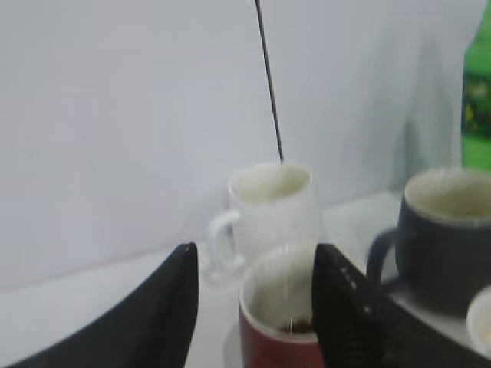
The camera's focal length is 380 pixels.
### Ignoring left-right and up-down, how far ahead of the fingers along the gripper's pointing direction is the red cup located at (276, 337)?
53 millimeters.

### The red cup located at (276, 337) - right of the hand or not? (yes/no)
Yes

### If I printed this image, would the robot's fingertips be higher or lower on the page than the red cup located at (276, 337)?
Higher.

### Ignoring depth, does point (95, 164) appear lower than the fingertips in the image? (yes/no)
No.

